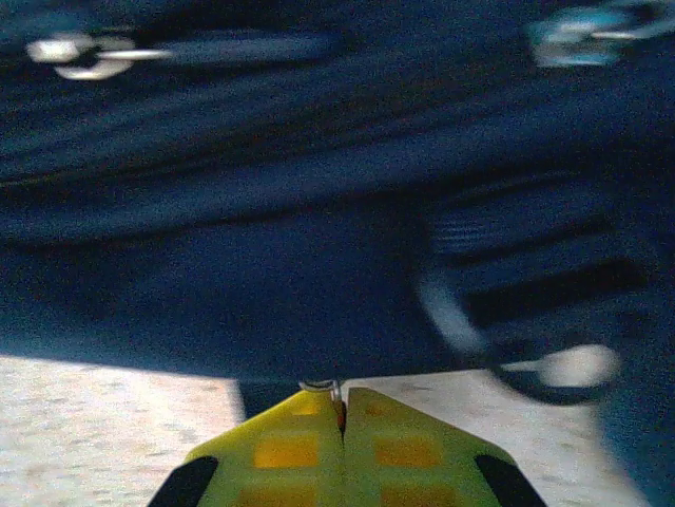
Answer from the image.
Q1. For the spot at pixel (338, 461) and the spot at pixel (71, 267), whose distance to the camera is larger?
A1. the spot at pixel (71, 267)

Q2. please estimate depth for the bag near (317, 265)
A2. 3.3 inches

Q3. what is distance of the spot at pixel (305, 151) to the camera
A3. 3.2 inches

